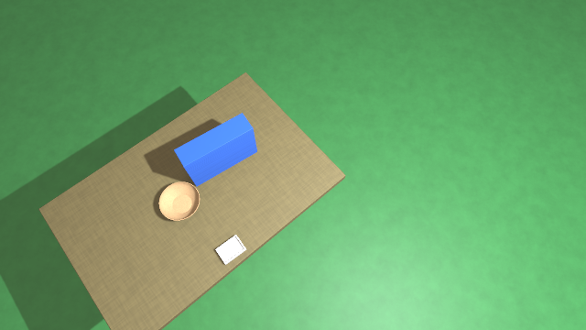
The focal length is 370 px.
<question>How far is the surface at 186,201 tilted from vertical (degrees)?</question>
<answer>88 degrees</answer>
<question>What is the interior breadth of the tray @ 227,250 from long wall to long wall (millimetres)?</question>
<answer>44 mm</answer>
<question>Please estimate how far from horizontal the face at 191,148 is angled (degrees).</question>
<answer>0 degrees</answer>
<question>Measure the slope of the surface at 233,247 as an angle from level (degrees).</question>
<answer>0 degrees</answer>
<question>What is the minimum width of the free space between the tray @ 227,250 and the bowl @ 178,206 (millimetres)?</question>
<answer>118 mm</answer>
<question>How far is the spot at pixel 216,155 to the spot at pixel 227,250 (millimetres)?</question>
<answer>268 mm</answer>
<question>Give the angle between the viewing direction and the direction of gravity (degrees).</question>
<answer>24 degrees</answer>
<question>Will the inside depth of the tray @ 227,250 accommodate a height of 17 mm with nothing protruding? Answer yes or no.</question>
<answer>No</answer>
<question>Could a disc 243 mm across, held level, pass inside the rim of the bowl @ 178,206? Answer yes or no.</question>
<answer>No</answer>
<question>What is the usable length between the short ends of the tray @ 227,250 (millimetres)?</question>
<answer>63 mm</answer>
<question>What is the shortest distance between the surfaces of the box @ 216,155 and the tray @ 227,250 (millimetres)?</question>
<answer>194 mm</answer>
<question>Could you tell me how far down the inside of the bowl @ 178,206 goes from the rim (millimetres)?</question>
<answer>29 mm</answer>
